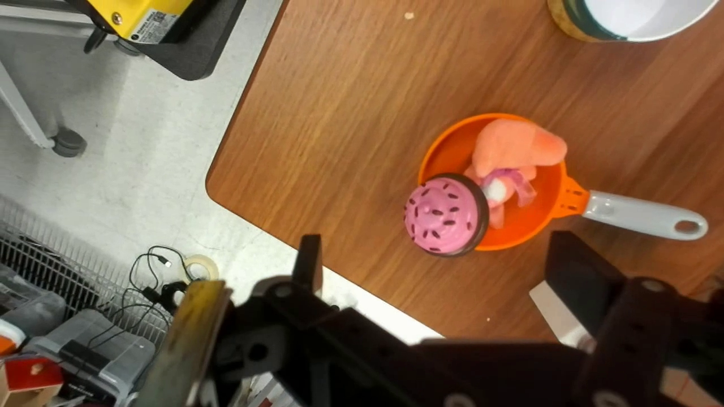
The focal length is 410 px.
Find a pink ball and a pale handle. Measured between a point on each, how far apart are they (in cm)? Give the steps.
Pink ball: pixel (442, 215), depth ≈ 22.2 cm
Pale handle: pixel (644, 215), depth ≈ 23.9 cm
Difference in the image plane ≈ 12.0 cm
Depth difference = 23.9 − 22.2 = 1.7 cm
Straight-line distance = √(difference in the image plane² + depth difference²) = √(12.0² + 1.7²) = 12.1 cm
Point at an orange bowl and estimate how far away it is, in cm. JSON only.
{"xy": [512, 241], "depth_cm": 26.9}
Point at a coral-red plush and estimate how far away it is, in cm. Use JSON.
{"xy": [512, 147], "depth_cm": 23.1}
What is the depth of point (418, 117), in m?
0.278
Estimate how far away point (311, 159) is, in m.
0.300
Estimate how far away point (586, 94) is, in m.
0.257
